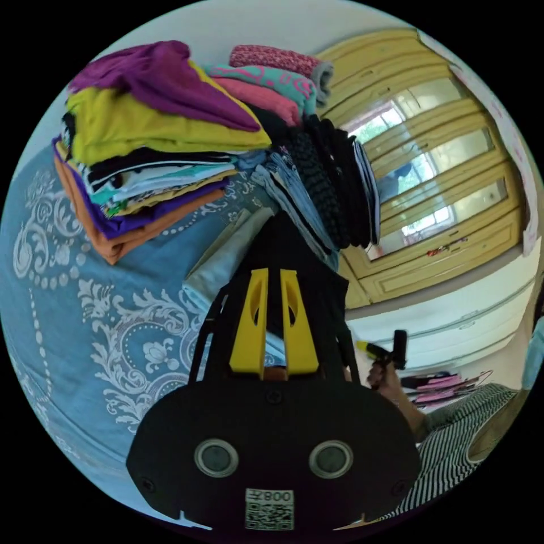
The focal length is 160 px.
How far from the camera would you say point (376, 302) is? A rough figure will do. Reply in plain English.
Roughly 252 cm from the viewpoint.
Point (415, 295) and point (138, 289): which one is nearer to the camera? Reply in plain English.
Point (138, 289) is in front.
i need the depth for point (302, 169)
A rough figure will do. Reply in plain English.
It's 73 cm away.
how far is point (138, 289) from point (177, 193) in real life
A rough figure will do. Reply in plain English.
Looks like 31 cm.
